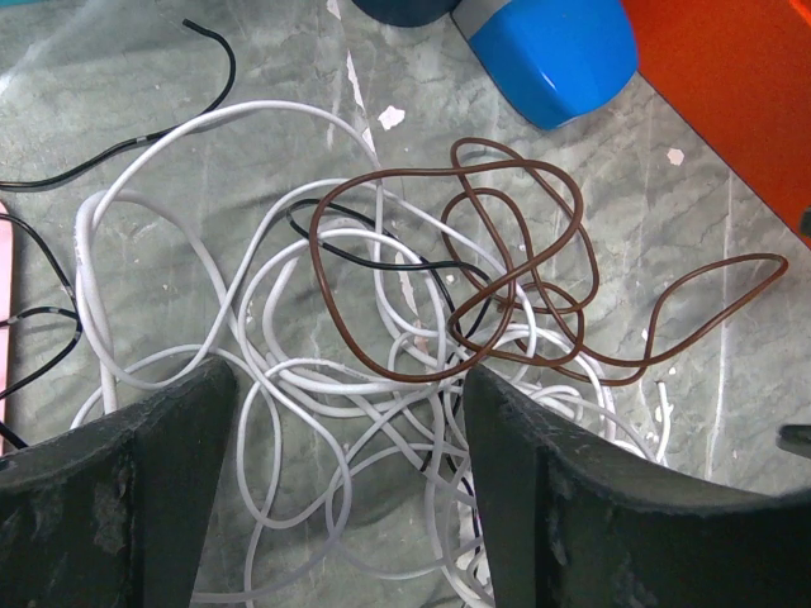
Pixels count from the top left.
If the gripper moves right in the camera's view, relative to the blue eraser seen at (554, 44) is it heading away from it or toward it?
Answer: Toward it.
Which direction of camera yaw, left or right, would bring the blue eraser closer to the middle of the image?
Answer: Right.
